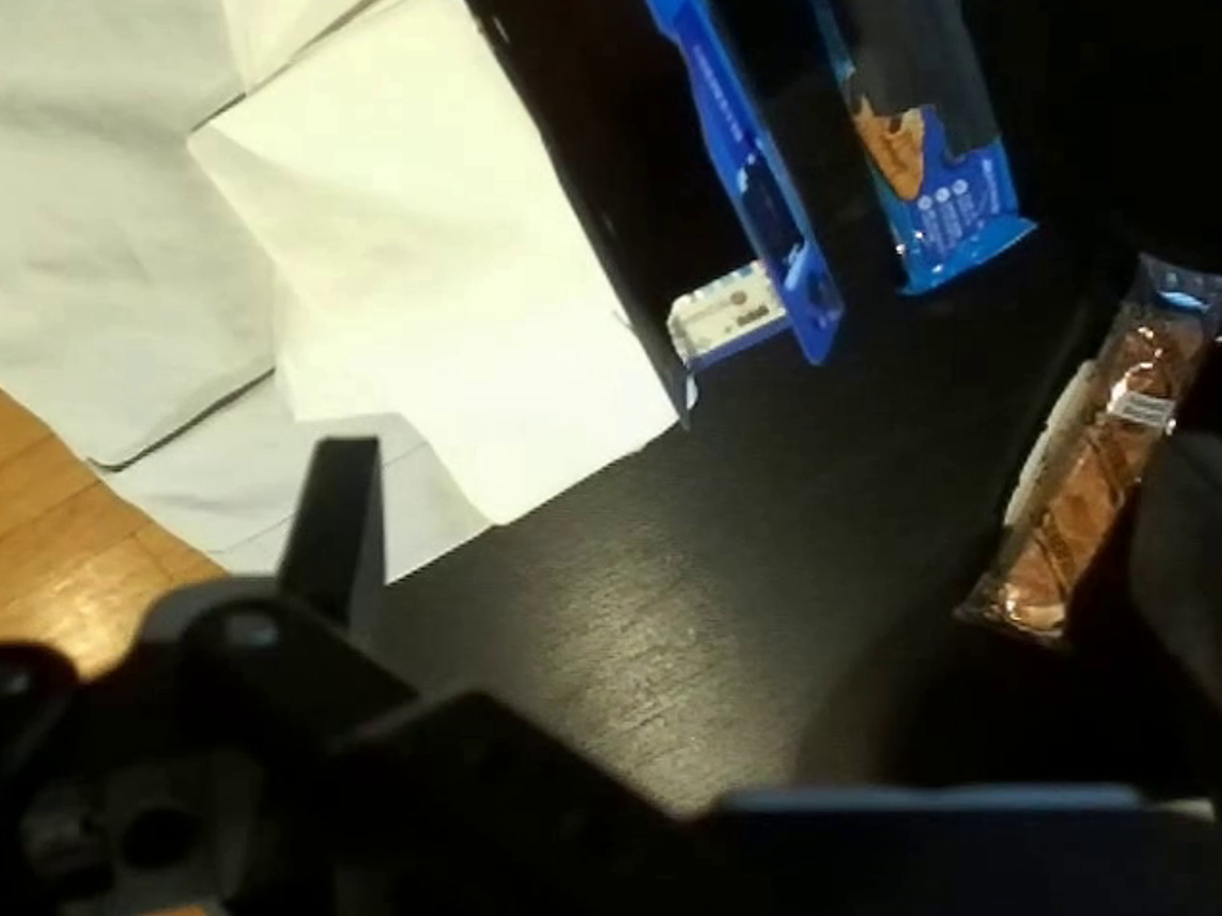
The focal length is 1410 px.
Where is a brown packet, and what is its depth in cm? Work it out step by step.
Pixel: (1094, 458)
Edge pixels: (1004, 630), (1190, 271)
Size in the image = √((1190 − 1004)² + (630 − 271)²) = 404 px
Real size ≈ 15.2 cm
Distance from the camera = focal length × real size / size in the image = 1410 × 15.2 / 404 = 53.0 cm
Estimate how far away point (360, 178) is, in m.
0.432
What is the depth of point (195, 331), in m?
0.460
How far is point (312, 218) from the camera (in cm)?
44.0
